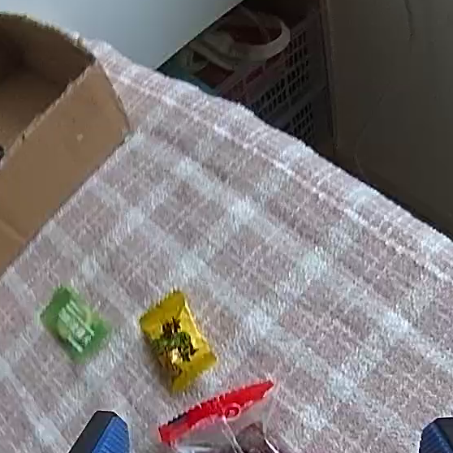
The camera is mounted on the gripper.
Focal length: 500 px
- please estimate depth for the cardboard box at (21, 85)
- Maybe 336 mm.
- gripper aperture needed for the yellow candy packet?
- Close to 26 mm.
- Based on this photo, what's the distance between the yellow candy packet at (179, 346) and the cardboard box at (21, 85)?
- About 266 mm, straight-line.
- How far away does the yellow candy packet sit from the point where this was shot?
- Estimated at 229 mm.
